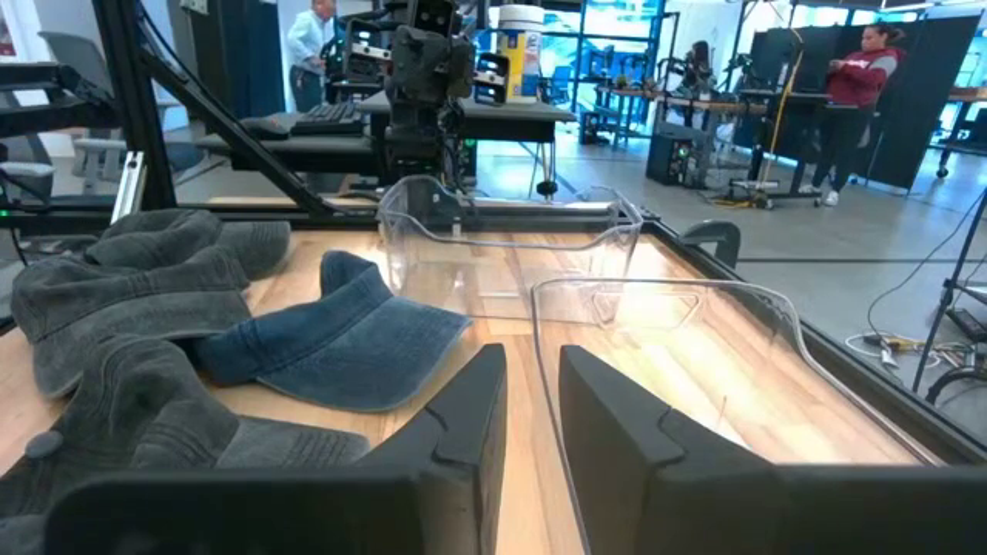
Input: How much further along its pointing direction must the tool tip go to reach the level of the stitched brim at (372, 369)?
Output: 235 millimetres
Input: In the wrist camera image, does the gripper need to move up or down to point straight at the stitched brim at (372, 369)?
Output: Down
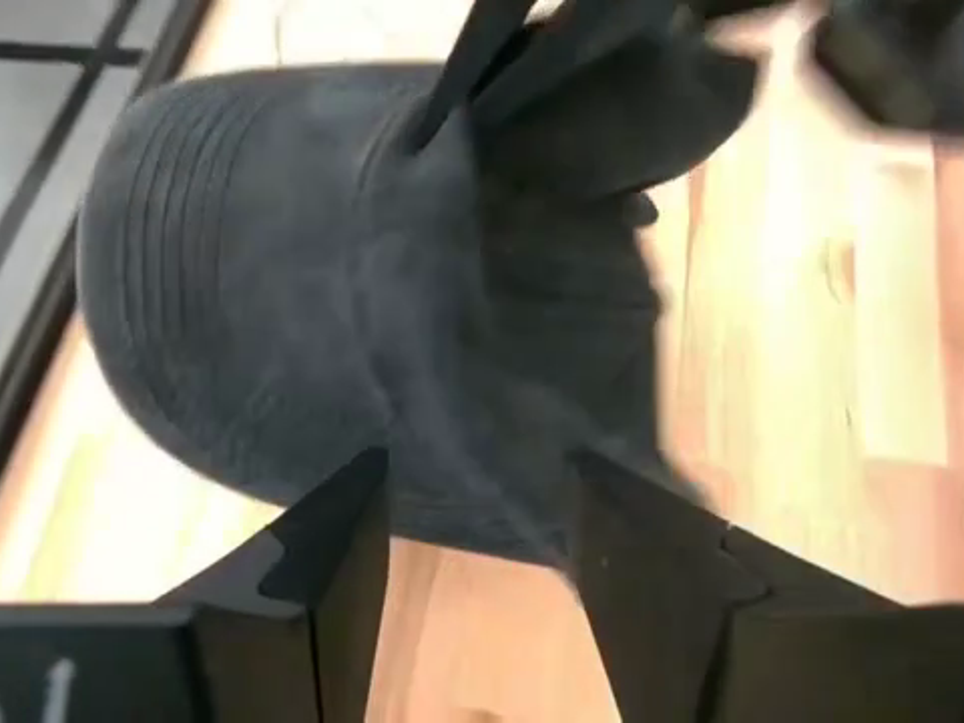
Input: How much further along its pointing direction must the tool tip go to reach the level of the dark hat?
Output: 57 millimetres
Input: In the wrist camera image, does the gripper need to move up or down to point straight at the dark hat?
Output: Up
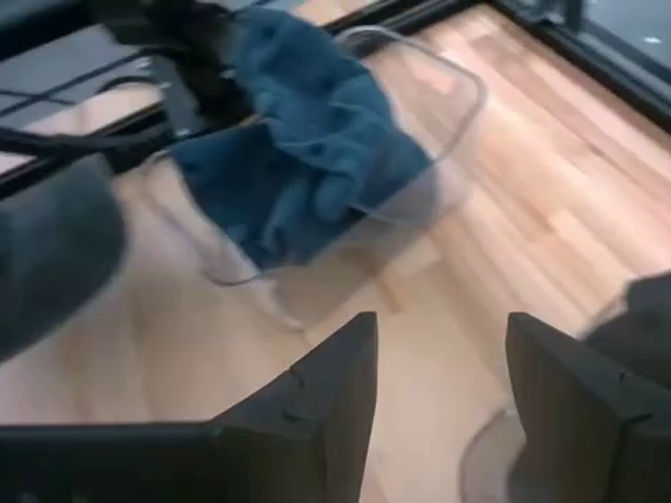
Input: How much further along its pointing direction must the tool tip go to reach the level of the grey hat at (41, 239)?
Output: 199 millimetres
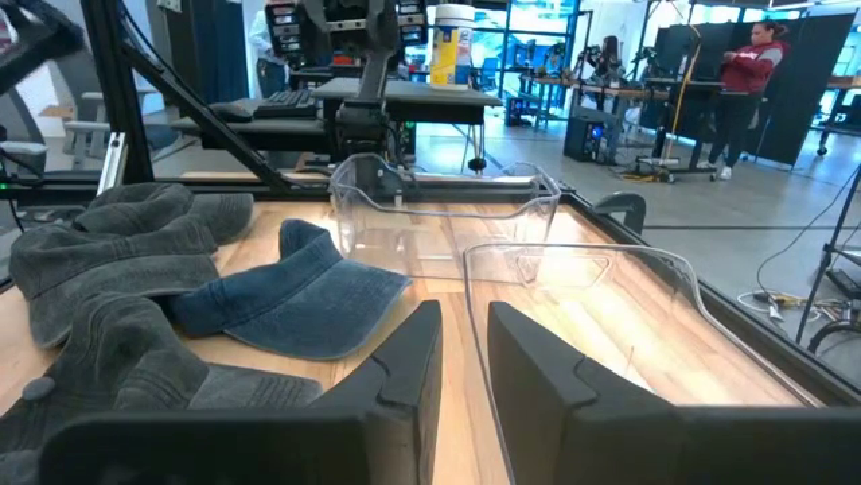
Input: How much further along its pointing direction must the tool tip go to reach the level of the stitched brim at (324, 322)?
Output: 234 millimetres
